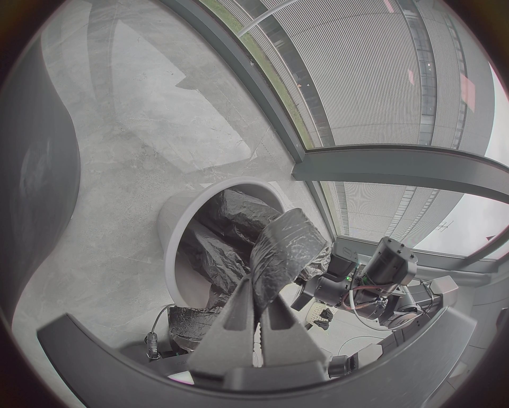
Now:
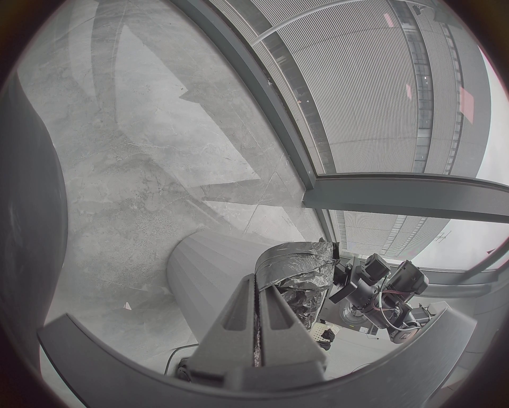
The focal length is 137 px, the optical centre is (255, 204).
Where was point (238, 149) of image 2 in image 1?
[223, 121]
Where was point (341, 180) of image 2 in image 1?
[332, 152]
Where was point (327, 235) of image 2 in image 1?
[321, 211]
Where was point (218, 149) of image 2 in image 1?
[204, 121]
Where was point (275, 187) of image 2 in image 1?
[261, 157]
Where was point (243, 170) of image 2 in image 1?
[228, 139]
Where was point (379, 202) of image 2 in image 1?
[365, 170]
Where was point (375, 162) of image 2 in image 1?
[360, 133]
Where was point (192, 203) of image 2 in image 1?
[181, 164]
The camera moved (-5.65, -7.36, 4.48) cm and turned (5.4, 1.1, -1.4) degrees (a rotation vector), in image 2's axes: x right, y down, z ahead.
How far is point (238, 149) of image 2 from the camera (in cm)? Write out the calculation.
In image 1: (223, 121)
Lens distortion: too large to triangulate
Depth ≈ 36.9 cm
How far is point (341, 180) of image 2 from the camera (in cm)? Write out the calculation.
In image 1: (332, 152)
Lens distortion: too large to triangulate
Depth ≈ 60.2 cm
